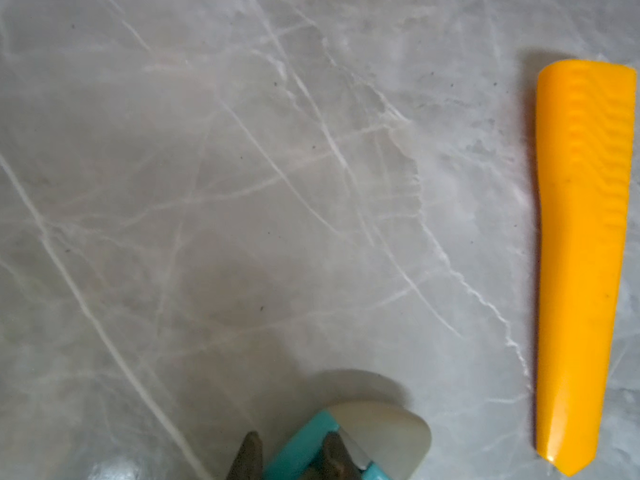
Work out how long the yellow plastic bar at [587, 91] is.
around 14.0 centimeters

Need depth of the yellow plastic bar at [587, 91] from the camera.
around 11.2 centimeters

